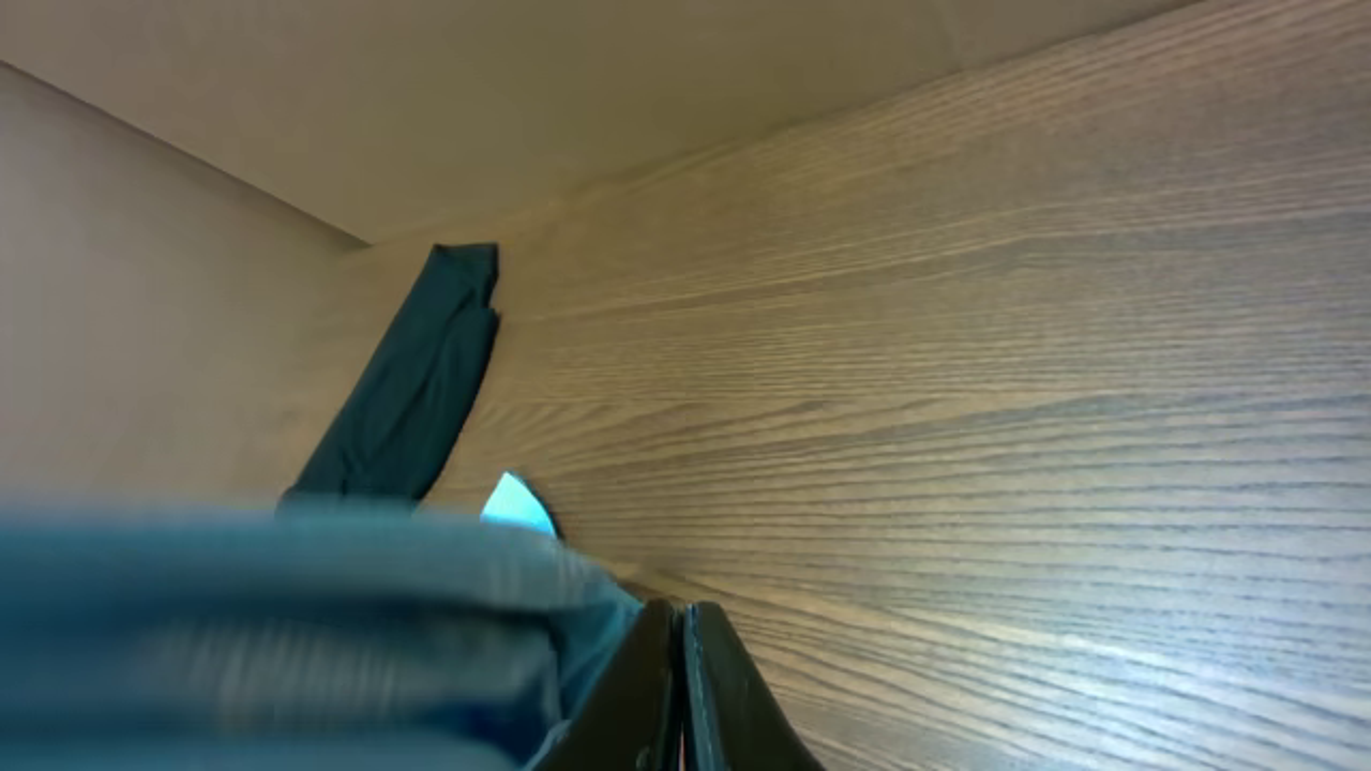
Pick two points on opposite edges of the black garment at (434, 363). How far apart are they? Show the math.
True size ≈ 28.0 cm
Opposite edges: (357, 494), (496, 260)
Size in the image = √((496 - 357)² + (494 - 260)²) = 272 px
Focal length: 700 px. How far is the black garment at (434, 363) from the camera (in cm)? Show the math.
Distance = focal length × true size / size in the image = 700 × 28.0 / 272 = 72.1 cm
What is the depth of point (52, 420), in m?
0.787
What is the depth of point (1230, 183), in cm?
35.5
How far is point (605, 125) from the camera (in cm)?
62.4
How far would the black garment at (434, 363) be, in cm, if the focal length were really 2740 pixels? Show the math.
Distance = focal length × true size / size in the image = 2740 × 28.0 / 272 = 282.1 cm
